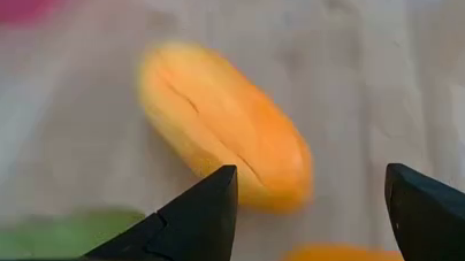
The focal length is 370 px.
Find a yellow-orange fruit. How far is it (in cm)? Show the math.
Pixel: (221, 123)
Edges: (188, 164), (262, 93)
Size in the image = sqrt((262 - 188)^2 + (164 - 93)^2) = 103 px
True size ≈ 4.7 cm
Distance from the camera = focal length * true size / size in the image = 370 * 4.7 / 103 = 16.9 cm
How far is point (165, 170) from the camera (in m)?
0.197
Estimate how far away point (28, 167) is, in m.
0.182
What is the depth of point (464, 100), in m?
0.285
